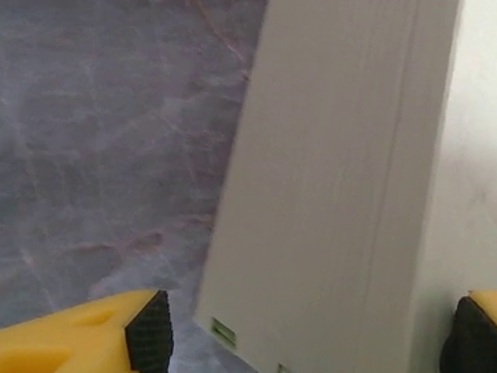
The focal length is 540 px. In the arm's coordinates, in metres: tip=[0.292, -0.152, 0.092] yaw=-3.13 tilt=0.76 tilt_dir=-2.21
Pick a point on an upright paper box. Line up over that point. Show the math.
Upright paper box: at (422, 89)
Spot straight below the gripper: (179, 259)
Error right in the picture ≈ 0.019 m
Error up in the picture ≈ 0.040 m
Picture right, in the arm's axes = (cos(yaw), sin(yaw)) = (cos(-3.13), sin(-3.13)) = (-1.000, -0.012)
Picture up, in the arm's axes = (-sin(yaw), cos(yaw)) = (0.012, -1.000)
Move = error right × picture right + error up × picture up = 0.019 × (-1.000, -0.012) + 0.040 × (0.012, -1.000) = (-0.019, -0.040) m
Target = tip + move = (0.292, -0.152) + (-0.019, -0.040) = (0.273, -0.192) m
Length of the move = √((-0.019)² + (-0.040)²) = 0.044 m
Already lined up (within 0.02 m)? 0.044 ≥ 0.02, so no
